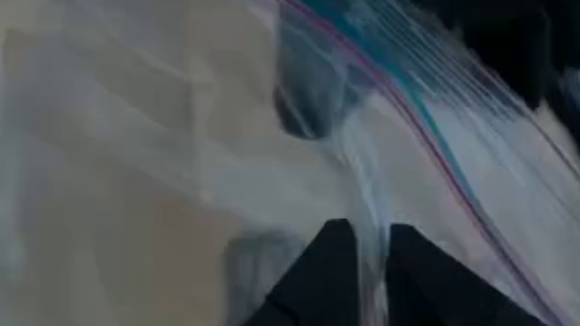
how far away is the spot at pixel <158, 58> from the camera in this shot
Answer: around 0.296 m
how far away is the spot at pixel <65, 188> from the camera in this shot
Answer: around 0.250 m
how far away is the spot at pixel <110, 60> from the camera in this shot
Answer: around 0.285 m
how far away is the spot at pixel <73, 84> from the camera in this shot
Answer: around 0.272 m
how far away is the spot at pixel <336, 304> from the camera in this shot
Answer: around 0.073 m
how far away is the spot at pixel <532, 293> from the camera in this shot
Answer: around 0.351 m
